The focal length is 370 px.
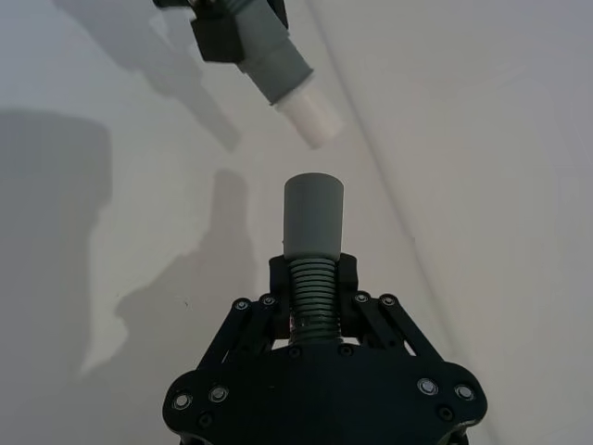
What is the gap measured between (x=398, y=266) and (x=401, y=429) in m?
0.352

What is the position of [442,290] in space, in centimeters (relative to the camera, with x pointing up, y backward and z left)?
(-8.6, -45.7, -18.1)

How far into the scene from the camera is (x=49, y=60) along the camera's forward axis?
0.750 ft

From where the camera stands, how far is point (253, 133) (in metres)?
0.328

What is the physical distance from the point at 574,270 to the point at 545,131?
0.484ft

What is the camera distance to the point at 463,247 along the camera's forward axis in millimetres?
439

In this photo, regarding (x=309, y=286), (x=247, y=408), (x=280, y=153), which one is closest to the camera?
(x=247, y=408)

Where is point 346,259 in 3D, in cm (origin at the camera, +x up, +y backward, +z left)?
(-1.7, -16.7, -2.2)

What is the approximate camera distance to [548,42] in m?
0.333

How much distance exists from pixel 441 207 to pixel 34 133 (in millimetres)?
405

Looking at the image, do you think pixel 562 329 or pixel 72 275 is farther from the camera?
pixel 562 329

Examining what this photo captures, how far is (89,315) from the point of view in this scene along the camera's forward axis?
0.686 feet

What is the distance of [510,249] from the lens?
406mm

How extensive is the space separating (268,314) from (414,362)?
2.28 inches

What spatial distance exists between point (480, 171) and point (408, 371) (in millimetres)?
354

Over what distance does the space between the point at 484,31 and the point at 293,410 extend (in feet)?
1.335

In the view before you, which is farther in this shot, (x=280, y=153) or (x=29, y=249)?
(x=280, y=153)

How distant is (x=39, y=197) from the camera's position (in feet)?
0.681

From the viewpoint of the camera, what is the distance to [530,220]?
0.387 meters

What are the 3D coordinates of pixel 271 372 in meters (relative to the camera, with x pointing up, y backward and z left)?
(-0.045, -0.109, 0.008)

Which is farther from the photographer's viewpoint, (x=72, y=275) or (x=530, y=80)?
(x=530, y=80)

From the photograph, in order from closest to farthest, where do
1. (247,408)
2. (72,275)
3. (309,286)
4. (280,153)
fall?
(247,408) < (309,286) < (72,275) < (280,153)

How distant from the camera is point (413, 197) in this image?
459 mm
